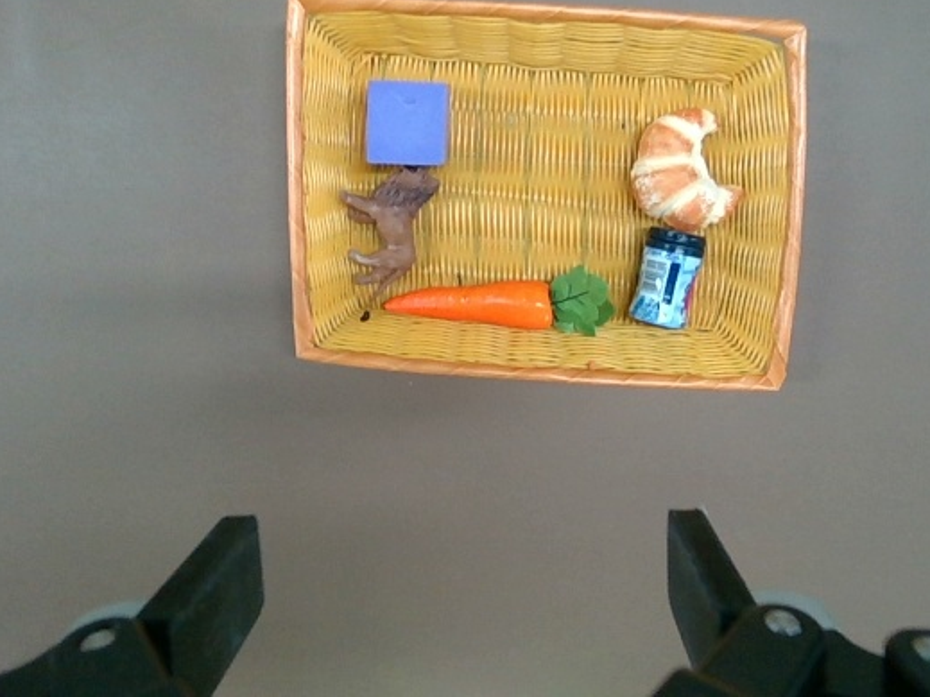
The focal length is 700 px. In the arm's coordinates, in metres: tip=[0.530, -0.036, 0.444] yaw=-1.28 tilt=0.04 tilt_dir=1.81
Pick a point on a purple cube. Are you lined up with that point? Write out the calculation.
Purple cube: at (407, 113)
Spot straight below the gripper: (513, 285)
Error right in the picture ≈ -0.075 m
Error up in the picture ≈ 0.135 m
Picture right, in the arm's axes = (cos(yaw), sin(yaw)) = (cos(-1.28), sin(-1.28)) = (0.287, -0.958)
Picture up, in the arm's axes = (-sin(yaw), cos(yaw)) = (0.958, 0.287)
Move = error right × picture right + error up × picture up = -0.075 × (0.287, -0.958) + 0.135 × (0.958, 0.287) = (0.108, 0.111) m
Target = tip + move = (0.530, -0.036) + (0.108, 0.111) = (0.638, 0.075) m
Length of the move = √(0.108² + 0.111²) = 0.155 m
Lined up (within 0.02 m)? 0.155 ≥ 0.02, so no
